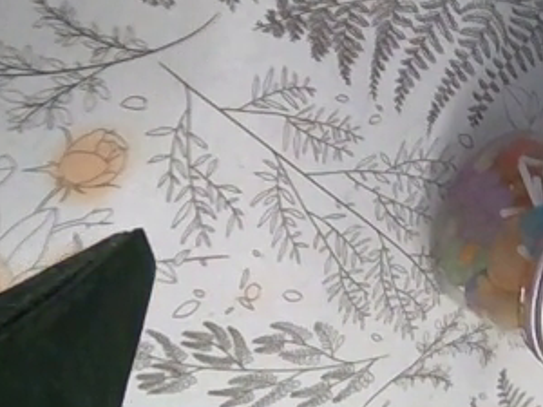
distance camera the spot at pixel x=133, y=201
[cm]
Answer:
About 23.8 cm.
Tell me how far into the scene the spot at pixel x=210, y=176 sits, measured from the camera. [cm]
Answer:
About 24.8 cm.
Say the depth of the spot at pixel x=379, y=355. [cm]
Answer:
About 31.0 cm.
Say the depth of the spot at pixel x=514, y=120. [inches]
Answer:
About 12.0 in.
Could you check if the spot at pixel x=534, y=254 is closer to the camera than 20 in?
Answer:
Yes.
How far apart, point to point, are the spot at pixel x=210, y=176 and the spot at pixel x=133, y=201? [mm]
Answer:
About 25 mm.
